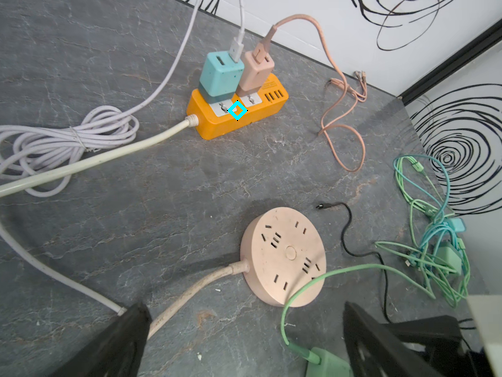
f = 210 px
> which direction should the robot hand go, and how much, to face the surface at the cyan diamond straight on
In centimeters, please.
Left 0.8 cm; up 5.4 cm.
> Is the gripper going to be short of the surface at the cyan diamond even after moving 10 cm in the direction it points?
Yep.
